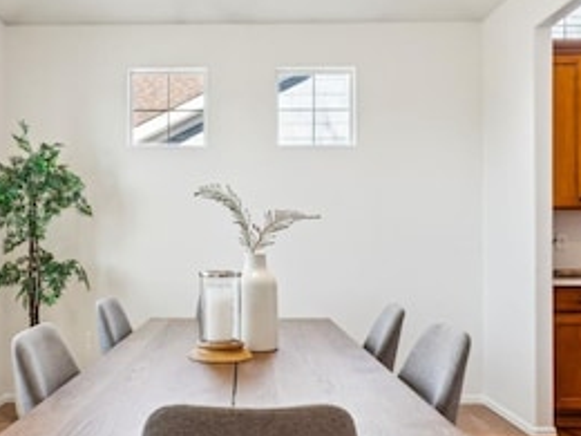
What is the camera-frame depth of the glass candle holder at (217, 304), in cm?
221.5
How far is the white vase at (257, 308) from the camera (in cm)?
232.0
